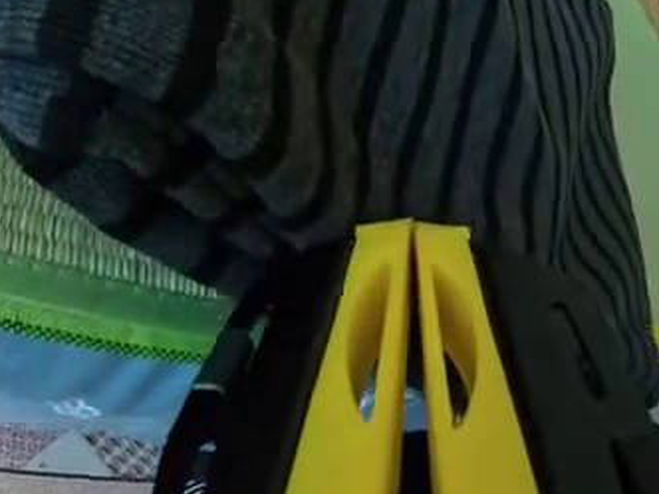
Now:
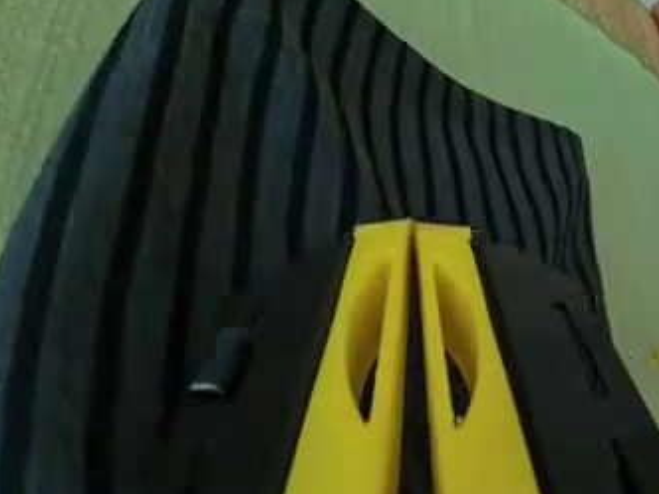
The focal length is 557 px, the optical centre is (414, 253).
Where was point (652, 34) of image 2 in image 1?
out of view
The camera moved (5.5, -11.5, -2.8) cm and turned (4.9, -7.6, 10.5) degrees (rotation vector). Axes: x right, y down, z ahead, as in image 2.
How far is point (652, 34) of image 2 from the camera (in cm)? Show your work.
In image 1: out of view, so can't triangulate
Estimated depth ≈ 117.1 cm
